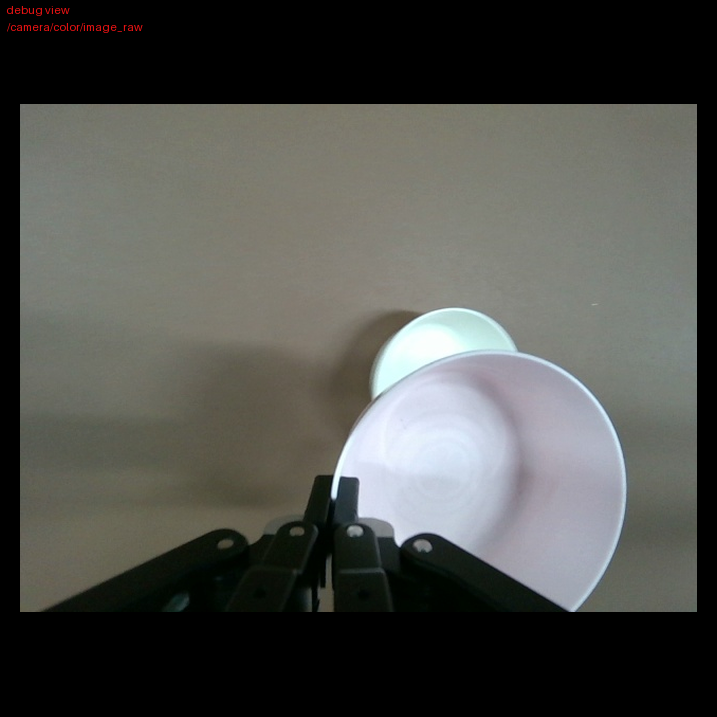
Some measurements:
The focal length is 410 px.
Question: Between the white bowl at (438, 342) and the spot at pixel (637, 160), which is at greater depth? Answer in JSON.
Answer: {"value": "spot at pixel (637, 160)"}

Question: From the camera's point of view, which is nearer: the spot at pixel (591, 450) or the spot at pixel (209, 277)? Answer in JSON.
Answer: {"value": "spot at pixel (591, 450)"}

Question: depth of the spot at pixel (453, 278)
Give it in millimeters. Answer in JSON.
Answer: {"value_mm": 336}

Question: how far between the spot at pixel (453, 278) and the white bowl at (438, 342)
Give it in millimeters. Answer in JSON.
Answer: {"value_mm": 60}

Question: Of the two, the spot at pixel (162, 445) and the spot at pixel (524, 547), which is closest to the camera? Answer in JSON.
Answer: {"value": "spot at pixel (524, 547)"}

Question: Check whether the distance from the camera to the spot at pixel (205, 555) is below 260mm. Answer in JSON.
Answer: {"value": true}

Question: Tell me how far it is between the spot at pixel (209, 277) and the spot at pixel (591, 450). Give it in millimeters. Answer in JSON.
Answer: {"value_mm": 255}

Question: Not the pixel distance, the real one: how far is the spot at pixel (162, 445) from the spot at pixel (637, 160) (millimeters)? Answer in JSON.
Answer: {"value_mm": 467}

